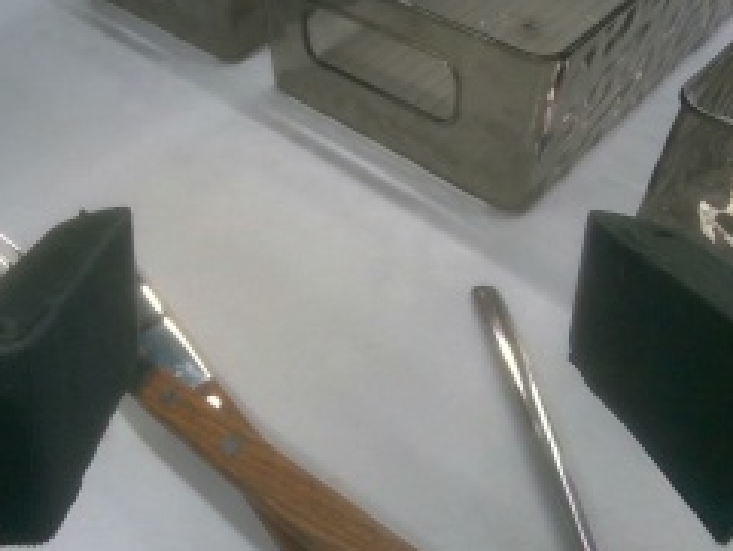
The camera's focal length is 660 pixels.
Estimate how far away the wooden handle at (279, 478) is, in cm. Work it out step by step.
Actual size ~ 1.3 cm
Edge pixels: (260, 504), (291, 462)
Apparent size = sqrt((291 - 260)**2 + (504 - 462)**2) = 52 px
Distance from the camera = focal length * actual size / apparent size = 660 * 1.3 / 52 = 16.5 cm
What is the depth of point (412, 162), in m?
0.30
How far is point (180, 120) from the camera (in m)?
0.34
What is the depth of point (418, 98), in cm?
32.5
